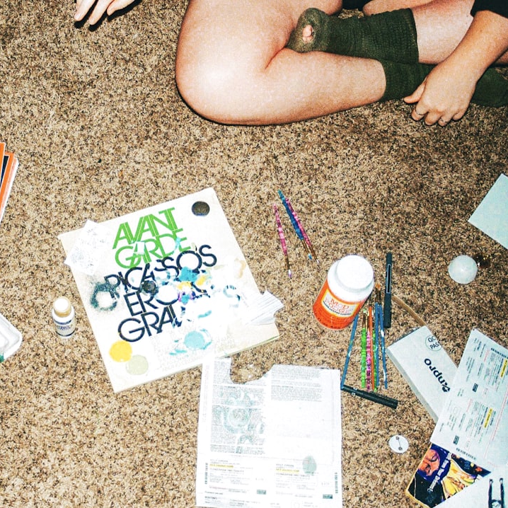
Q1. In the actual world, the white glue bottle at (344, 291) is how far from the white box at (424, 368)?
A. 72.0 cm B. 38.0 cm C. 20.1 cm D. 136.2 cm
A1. C.

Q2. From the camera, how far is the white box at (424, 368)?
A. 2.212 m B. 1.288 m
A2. B.

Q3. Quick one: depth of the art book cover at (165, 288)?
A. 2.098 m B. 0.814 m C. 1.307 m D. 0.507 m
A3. C.

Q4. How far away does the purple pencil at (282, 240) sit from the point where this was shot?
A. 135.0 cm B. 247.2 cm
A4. A.

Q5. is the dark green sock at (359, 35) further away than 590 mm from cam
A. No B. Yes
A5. B.

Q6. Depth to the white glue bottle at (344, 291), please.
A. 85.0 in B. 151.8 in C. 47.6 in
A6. C.

